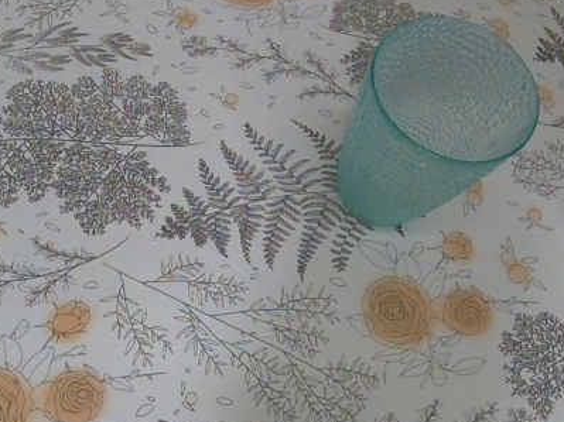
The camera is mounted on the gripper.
Question: what depth is the tumbler at 429,122 at
Use inches.
Answer: 12 inches

Question: What is the Euclidean distance between the surface at 48,370 and the tumbler at 429,122 in inches?
Answer: 9 inches

Question: is the camera less than 8 inches away from the surface at 48,370
(yes/no)
Answer: no

